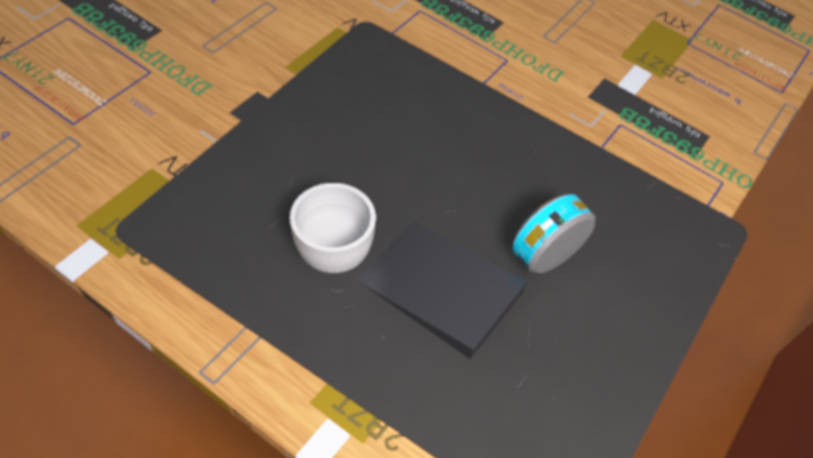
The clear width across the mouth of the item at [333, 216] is 7.4 centimeters.
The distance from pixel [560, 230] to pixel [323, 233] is 24.6 centimeters.
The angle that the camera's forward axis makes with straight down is 35 degrees.
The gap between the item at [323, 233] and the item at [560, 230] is 14.0 centimeters.
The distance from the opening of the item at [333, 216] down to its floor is 4.5 centimeters.
